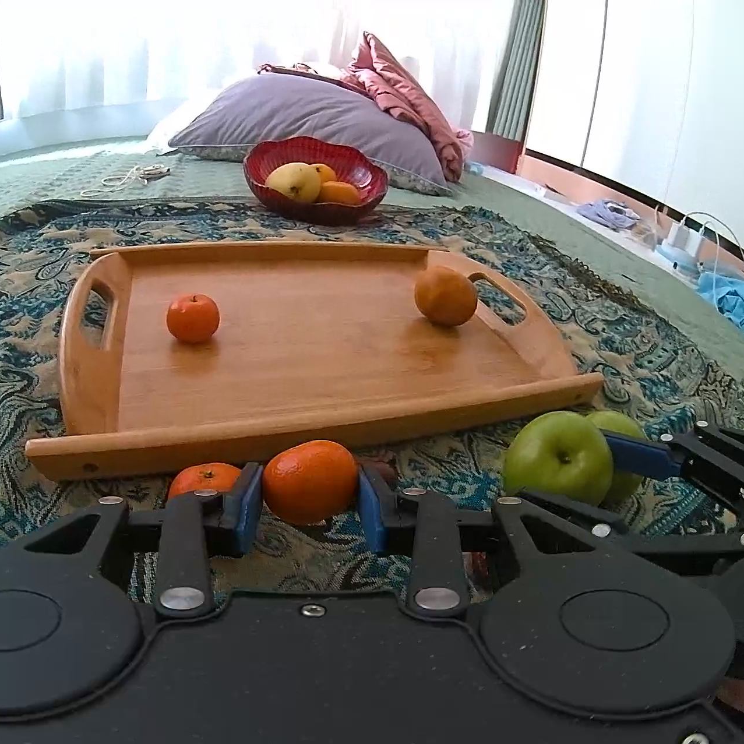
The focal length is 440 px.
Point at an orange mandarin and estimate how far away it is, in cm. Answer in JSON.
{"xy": [309, 479], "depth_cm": 13.5}
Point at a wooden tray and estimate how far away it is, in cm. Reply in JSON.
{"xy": [315, 429], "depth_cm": 20.8}
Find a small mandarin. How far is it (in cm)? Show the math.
Location: (193, 316)
Opposite edges: (165, 319), (220, 319)
Apparent size = 220 − 165 = 55 px
Physical size ≈ 3.6 cm
Depth = focal length × physical size / apparent size = 440 × 3.6 / 55 = 28.8 cm
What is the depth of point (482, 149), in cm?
167.9
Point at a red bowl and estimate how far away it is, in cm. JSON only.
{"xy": [362, 175], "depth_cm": 63.7}
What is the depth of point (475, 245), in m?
0.548
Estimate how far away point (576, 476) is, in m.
0.165
